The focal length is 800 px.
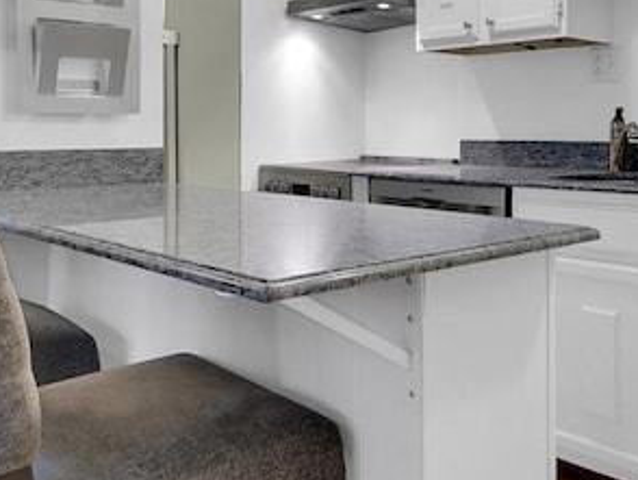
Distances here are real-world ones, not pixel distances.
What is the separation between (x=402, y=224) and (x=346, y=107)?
276cm

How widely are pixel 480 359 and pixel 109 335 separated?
92 cm

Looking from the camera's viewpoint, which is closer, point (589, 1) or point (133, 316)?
point (133, 316)

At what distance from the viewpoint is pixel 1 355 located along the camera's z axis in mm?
850

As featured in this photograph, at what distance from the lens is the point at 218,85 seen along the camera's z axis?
3.44 meters

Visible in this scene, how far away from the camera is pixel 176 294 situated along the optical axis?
1.48 meters

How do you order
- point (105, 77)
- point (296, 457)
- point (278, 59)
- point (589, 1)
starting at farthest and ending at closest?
1. point (278, 59)
2. point (589, 1)
3. point (105, 77)
4. point (296, 457)

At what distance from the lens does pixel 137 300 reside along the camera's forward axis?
1620mm

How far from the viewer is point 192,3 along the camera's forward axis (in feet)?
10.9

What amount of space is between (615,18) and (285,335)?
222cm

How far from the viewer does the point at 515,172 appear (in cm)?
288

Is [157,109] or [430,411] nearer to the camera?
[430,411]

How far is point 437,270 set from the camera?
3.11 ft

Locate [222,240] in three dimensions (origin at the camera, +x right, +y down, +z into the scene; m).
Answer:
(-0.13, 0.00, 1.06)

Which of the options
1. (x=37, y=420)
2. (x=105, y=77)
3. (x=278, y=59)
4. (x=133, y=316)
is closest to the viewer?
(x=37, y=420)

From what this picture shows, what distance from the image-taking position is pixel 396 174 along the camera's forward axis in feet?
9.36

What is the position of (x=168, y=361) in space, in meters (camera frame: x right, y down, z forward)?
(-0.24, 0.19, 1.35)

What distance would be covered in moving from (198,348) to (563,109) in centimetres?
214

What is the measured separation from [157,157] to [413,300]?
53.1 inches

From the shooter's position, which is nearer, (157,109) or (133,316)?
(133,316)

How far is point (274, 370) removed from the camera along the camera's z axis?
4.09 feet

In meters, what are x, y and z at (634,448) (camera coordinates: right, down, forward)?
(0.89, 0.58, 2.27)

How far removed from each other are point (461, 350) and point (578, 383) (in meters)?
1.48
